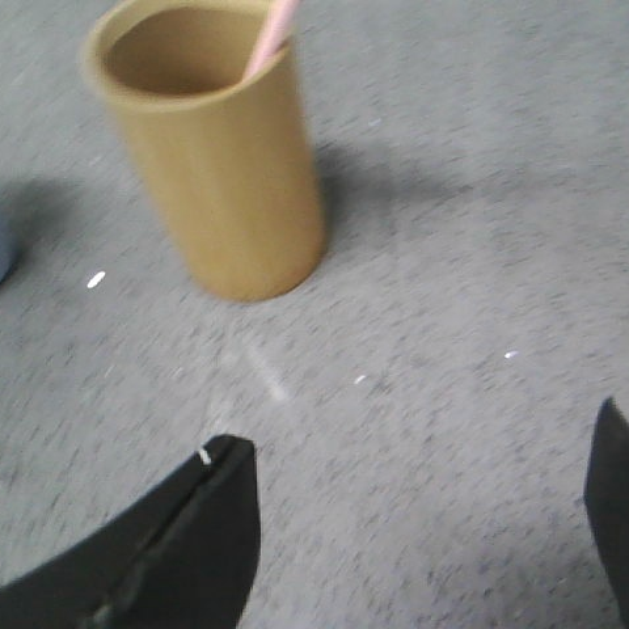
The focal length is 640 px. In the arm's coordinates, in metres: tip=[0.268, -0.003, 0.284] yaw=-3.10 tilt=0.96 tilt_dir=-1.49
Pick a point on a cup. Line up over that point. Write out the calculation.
Cup: at (216, 140)
Going straight down, the gripper lands at: (451, 626)
Gap right in the picture ≈ -0.080 m
Gap up in the picture ≈ 0.155 m
Picture right, in the arm's axes = (cos(yaw), sin(yaw)) = (cos(-3.10), sin(-3.10)) = (-0.999, -0.042)
Picture up, in the arm's axes = (-sin(yaw), cos(yaw)) = (0.042, -0.999)
Move = gap right × picture right + gap up × picture up = -0.080 × (-0.999, -0.042) + 0.155 × (0.042, -0.999) = (0.086, -0.151) m
Goal = tip + move = (0.268, -0.003) + (0.086, -0.151) = (0.354, -0.154) m
Length of the move = √(0.086² + (-0.151)²) = 0.174 m
Already lined up (within 0.02 m)? 0.174 ≥ 0.02, so no
